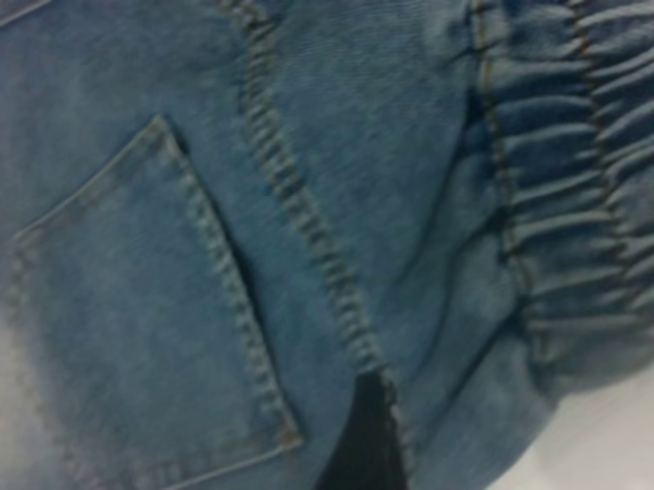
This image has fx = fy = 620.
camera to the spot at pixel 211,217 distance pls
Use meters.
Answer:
The spot at pixel 211,217 sits about 0.203 meters away.
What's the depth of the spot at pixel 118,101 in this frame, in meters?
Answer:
Looks like 0.217 meters.
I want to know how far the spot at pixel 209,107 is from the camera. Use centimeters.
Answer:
Roughly 19.8 centimeters from the viewpoint.
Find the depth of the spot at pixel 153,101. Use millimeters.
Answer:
It's 211 millimeters away.
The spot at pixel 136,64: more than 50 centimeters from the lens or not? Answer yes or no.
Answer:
no
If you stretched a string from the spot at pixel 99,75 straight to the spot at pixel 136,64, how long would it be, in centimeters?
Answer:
Estimated: 1.7 centimeters.
